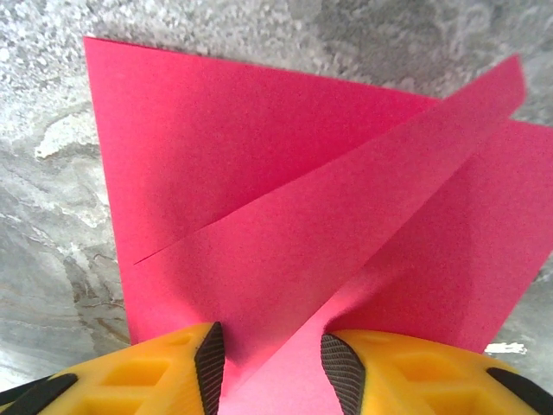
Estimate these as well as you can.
For this image, is the camera closer to the spot at pixel column 232, row 385 or not, when compared with the spot at pixel column 55, row 35?
Answer:
nope
From this vantage point, how far off is the spot at pixel column 180, row 258, in cm? A rough figure will do.
Answer:
around 9 cm
Depth of the paper at column 285, row 199 from the viewer, in cm? A rough figure will do.
Answer:
around 7 cm
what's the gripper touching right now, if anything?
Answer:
a pinkish-red sheet
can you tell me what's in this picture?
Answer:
a gripper with yellow fingers and black ridged tips is over some folded or overlapping pinkish-red sheets on a grey, stone-patterned surface.
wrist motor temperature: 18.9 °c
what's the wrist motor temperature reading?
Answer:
the wrist motor is reading 18.9 °c.
